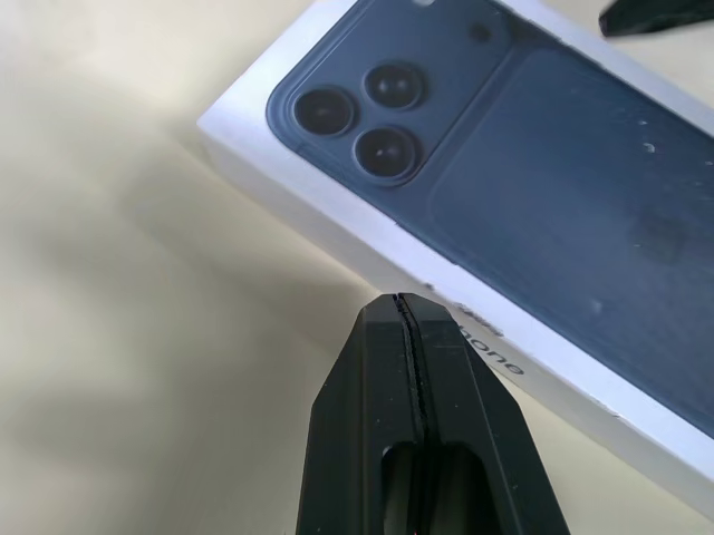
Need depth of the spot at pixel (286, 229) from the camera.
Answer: 13.3 centimeters
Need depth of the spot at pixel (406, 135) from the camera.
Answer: 10.8 centimeters
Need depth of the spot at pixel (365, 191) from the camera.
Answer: 10.3 centimeters
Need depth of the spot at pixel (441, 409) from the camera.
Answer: 6.0 centimeters
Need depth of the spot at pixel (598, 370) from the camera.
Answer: 9.7 centimeters
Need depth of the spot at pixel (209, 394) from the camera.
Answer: 10.9 centimeters
